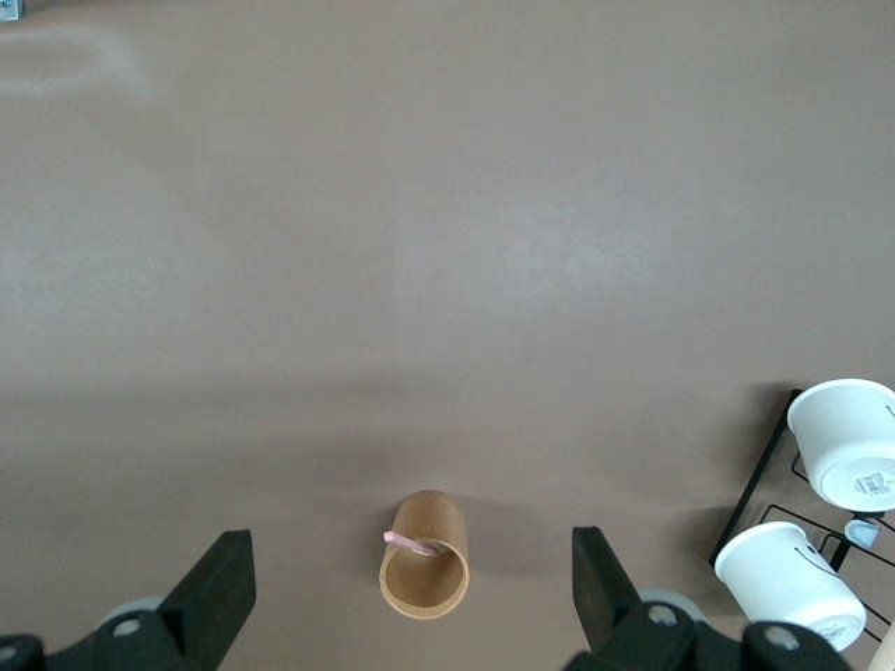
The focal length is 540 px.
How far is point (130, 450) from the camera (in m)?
0.621
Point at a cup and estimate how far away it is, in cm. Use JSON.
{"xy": [841, 420], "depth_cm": 48.1}
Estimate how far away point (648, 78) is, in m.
0.585
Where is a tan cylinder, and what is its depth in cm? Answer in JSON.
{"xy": [424, 587], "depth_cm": 54.9}
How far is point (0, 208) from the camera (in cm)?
60.6
